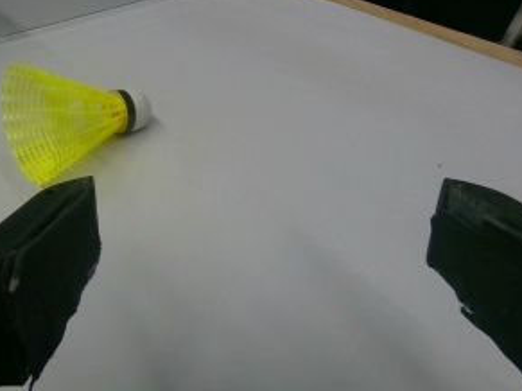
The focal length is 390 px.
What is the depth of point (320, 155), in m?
0.24
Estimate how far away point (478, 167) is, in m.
0.24
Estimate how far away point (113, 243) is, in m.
0.19
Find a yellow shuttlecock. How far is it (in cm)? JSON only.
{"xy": [61, 115], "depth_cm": 20.8}
